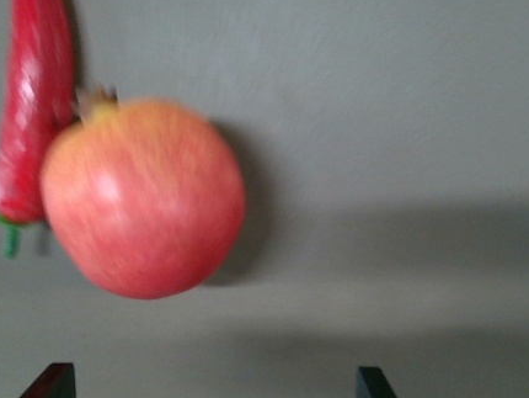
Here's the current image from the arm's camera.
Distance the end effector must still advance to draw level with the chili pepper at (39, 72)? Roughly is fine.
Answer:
roughly 7 cm
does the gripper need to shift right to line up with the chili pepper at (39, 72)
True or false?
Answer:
false
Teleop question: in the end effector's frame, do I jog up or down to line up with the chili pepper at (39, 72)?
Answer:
up
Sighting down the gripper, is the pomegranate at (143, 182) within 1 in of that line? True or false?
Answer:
false
